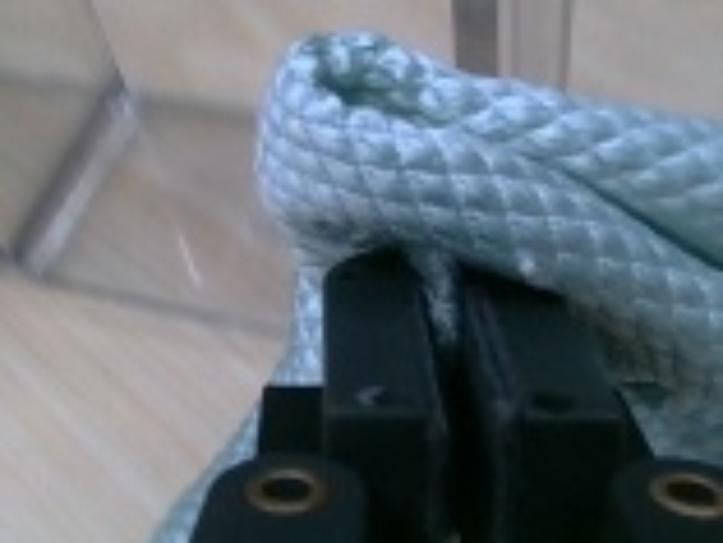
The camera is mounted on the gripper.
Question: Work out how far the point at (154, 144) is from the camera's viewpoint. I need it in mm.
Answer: 181 millimetres.

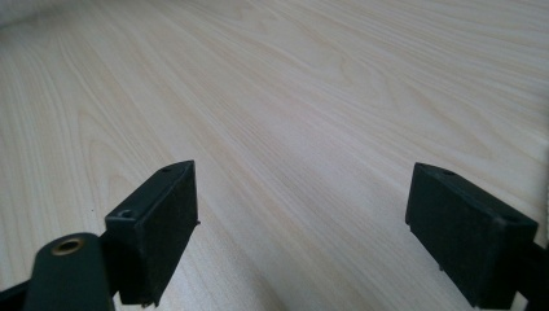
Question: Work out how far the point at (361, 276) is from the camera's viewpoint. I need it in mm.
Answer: 124 millimetres.

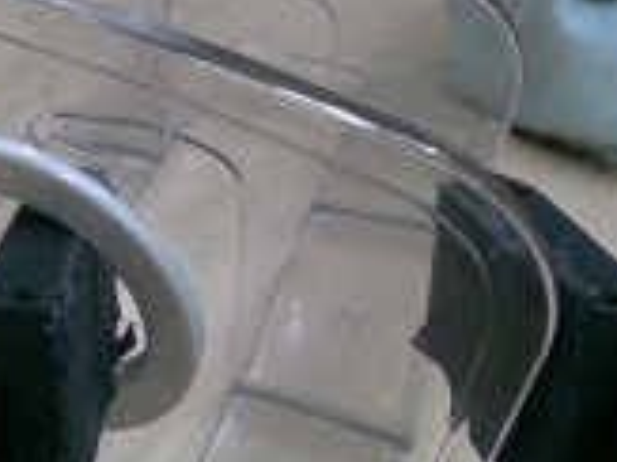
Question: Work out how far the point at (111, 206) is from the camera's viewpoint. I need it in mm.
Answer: 81 millimetres.

